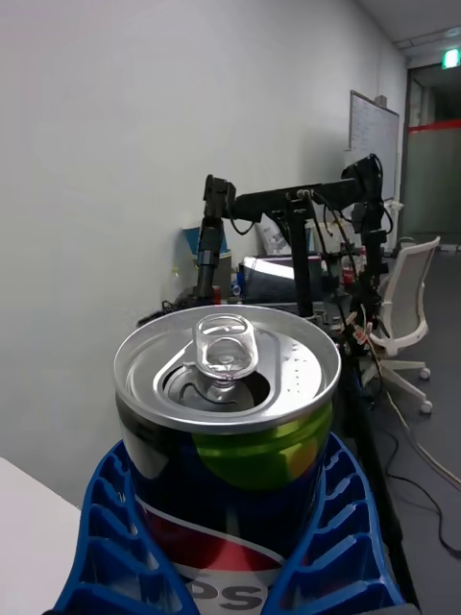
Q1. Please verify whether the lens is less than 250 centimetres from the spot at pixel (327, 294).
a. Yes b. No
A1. a

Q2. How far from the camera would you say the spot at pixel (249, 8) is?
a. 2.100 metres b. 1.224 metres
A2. a

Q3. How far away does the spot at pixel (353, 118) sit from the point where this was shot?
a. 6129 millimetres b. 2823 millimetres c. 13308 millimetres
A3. b

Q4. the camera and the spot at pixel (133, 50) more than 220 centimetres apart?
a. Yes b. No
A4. b

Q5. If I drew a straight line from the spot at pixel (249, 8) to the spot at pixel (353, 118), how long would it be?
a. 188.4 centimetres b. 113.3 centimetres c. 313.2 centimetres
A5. b

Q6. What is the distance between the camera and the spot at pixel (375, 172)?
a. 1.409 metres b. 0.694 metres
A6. b

